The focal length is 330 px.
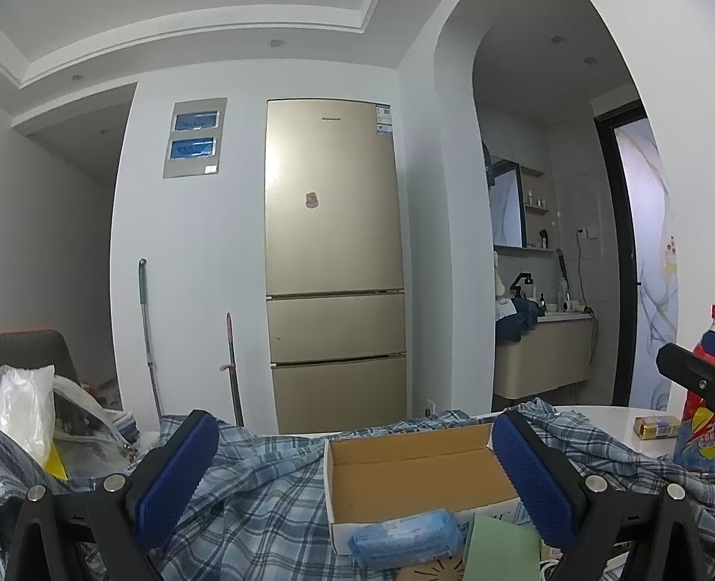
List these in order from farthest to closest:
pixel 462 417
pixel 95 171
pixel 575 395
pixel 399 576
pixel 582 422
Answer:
pixel 95 171
pixel 575 395
pixel 462 417
pixel 582 422
pixel 399 576

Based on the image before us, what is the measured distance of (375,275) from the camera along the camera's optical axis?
48.89 inches

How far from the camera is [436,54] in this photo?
135.1cm

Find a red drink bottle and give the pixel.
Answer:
(704,427)

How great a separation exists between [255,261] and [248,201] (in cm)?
32.3

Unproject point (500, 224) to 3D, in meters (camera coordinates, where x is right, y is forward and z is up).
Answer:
(0.992, 2.121, 0.475)

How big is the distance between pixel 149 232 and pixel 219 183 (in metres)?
0.462

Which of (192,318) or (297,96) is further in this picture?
(297,96)

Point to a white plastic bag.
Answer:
(24, 411)

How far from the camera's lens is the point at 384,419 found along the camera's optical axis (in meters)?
1.238

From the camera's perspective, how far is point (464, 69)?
140.7 centimetres

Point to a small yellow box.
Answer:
(655, 427)

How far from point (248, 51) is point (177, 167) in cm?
85.1

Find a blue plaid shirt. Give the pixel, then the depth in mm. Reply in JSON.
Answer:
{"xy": [260, 501], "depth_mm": 306}

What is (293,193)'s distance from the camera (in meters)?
1.178

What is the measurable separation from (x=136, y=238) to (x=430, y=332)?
64.60 inches

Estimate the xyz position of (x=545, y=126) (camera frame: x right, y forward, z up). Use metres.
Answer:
(1.471, 2.064, 1.331)

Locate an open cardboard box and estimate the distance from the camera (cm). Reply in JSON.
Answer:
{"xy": [415, 472], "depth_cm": 36.7}

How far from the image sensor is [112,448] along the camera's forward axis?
0.307 m

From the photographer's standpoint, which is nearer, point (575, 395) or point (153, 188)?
point (153, 188)

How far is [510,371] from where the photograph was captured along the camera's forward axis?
148.8 cm

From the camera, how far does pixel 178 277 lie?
1.525 metres

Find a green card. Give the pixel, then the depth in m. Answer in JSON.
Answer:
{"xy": [501, 564], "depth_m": 0.165}
